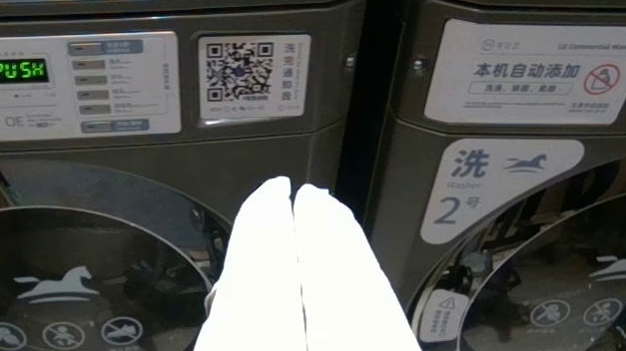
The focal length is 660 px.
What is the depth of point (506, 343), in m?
0.946
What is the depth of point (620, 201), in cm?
76.0
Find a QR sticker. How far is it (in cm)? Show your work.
Pixel: (252, 64)
Endpoints: (202, 79), (306, 77)
Size in the image = √((306 − 202)² + (79 − 77)²) = 104 px
Actual size ≈ 9.6 cm
Depth = focal length × actual size / size in the image = 660 × 9.6 / 104 = 60.9 cm
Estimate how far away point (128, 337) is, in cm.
87.1
